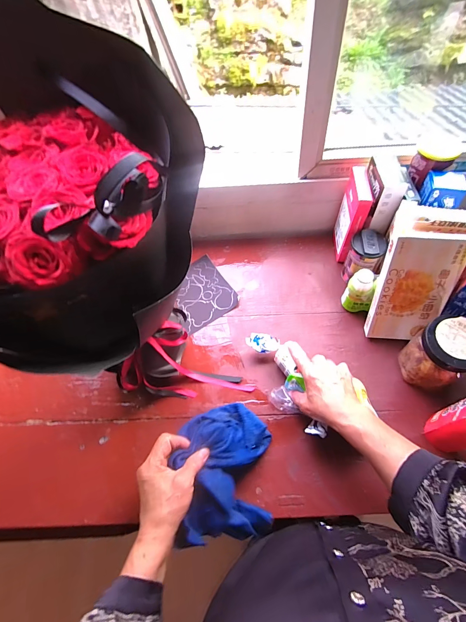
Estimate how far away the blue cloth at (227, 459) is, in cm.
43.4
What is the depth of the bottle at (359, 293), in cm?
56.4
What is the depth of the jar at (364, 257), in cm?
58.9
